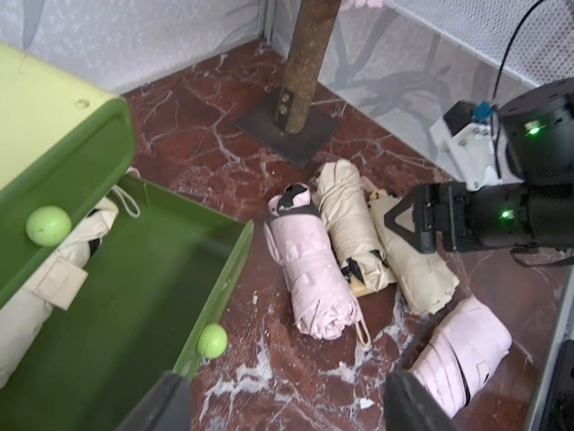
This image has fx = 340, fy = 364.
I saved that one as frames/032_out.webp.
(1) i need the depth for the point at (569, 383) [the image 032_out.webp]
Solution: About 42.2 cm.
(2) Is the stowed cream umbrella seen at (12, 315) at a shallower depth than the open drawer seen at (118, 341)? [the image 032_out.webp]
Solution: Yes.
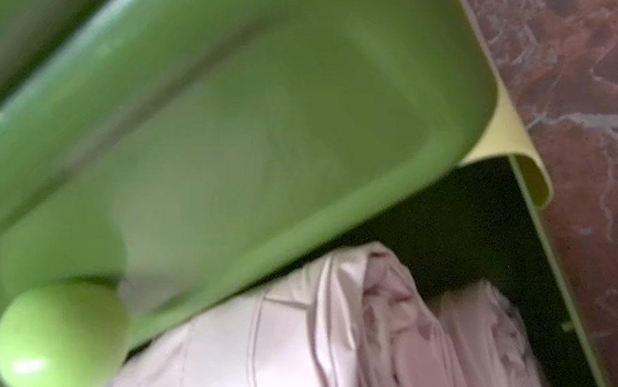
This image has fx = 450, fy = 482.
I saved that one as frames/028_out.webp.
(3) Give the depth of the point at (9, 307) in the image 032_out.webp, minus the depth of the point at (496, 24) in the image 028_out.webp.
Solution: 5.3 cm.
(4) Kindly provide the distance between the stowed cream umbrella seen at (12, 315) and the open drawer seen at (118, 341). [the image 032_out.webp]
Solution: About 7.7 cm.
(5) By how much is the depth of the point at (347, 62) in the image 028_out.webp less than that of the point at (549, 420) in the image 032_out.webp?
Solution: 33.5 cm.
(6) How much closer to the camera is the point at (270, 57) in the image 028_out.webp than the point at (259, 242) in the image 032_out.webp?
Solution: 40.6 cm.
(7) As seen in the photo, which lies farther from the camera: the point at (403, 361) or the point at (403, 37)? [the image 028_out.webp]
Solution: The point at (403, 361).
